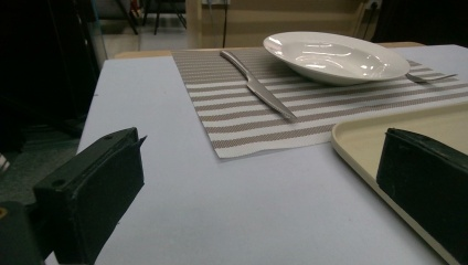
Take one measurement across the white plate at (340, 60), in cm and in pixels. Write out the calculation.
Actual size ≈ 19.2 cm
Opposite edges: (265, 48), (406, 71)
Size in the image = √((406 - 265)² + (71 - 48)²) = 143 px
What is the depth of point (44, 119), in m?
1.16
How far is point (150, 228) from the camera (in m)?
0.15
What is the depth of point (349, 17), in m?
1.70
